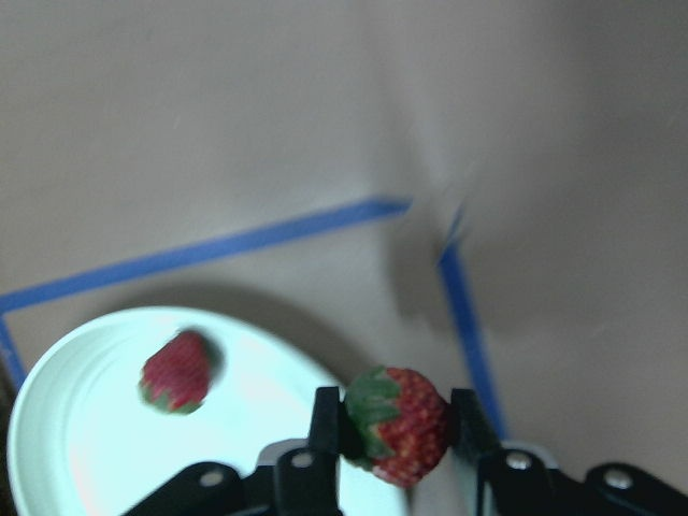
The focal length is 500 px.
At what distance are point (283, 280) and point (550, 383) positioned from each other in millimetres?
125

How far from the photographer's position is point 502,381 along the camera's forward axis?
8.59 inches

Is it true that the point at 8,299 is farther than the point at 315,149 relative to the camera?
Yes

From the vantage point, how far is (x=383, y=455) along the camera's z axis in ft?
0.451

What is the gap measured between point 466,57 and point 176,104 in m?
0.125

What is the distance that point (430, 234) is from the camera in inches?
8.32

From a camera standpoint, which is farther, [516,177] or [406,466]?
[516,177]

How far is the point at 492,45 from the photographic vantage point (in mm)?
190

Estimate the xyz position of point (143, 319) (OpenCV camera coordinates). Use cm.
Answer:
(-9.9, 2.9, 23.6)

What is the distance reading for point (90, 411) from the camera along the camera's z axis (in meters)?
0.260

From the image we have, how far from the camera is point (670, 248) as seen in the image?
0.194 metres

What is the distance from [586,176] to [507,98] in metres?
0.044

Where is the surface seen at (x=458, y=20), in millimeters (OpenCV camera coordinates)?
(40, -90, 191)

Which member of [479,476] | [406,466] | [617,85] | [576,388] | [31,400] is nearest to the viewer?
[479,476]

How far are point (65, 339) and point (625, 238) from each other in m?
0.248

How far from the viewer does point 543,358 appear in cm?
21.2

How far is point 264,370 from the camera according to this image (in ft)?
0.763

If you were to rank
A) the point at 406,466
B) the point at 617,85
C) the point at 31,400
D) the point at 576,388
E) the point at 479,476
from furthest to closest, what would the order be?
the point at 31,400
the point at 576,388
the point at 617,85
the point at 406,466
the point at 479,476

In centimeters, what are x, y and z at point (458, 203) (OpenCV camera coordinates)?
(4.3, -2.2, 20.8)

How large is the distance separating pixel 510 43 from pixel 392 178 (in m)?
0.068

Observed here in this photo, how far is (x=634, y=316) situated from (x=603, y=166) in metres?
0.062

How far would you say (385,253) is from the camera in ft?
0.708

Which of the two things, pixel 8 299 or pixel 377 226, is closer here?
pixel 377 226
